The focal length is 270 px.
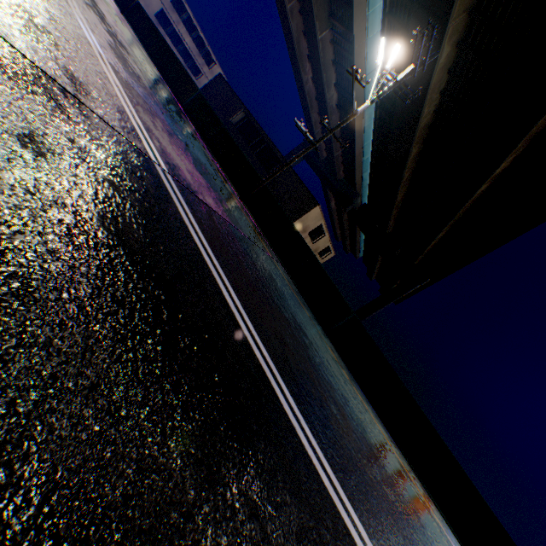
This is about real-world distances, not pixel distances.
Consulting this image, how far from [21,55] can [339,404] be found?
6.40 meters

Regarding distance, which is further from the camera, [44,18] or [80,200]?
[44,18]

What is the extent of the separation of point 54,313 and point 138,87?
25.5ft

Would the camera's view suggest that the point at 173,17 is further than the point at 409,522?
Yes

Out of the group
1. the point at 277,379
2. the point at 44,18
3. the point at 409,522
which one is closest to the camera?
the point at 277,379

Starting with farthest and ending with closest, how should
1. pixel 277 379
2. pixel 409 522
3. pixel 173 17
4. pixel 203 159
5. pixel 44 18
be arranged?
pixel 173 17 > pixel 203 159 > pixel 409 522 > pixel 44 18 > pixel 277 379

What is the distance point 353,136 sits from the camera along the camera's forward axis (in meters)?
34.5

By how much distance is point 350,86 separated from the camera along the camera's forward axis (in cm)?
2808

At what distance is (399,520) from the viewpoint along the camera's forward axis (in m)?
4.17

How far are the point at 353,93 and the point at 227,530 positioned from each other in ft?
41.1

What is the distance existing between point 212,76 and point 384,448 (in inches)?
2434

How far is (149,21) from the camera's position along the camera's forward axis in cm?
1695

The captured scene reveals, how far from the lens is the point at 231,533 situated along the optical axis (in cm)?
141

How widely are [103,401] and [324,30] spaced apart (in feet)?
106

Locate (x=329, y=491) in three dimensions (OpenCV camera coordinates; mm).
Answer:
(556, 2145, 2676)

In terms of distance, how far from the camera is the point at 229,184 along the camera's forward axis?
12578mm

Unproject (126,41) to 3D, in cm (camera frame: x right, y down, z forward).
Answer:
(-574, -909, 1072)

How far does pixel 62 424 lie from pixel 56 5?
273 inches

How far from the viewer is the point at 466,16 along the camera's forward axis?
47.3 feet

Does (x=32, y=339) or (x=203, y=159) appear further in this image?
(x=203, y=159)

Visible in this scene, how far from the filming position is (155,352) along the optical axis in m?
1.71

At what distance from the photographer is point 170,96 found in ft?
41.8

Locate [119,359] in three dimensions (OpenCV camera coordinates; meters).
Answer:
(-0.81, 0.46, 1.45)
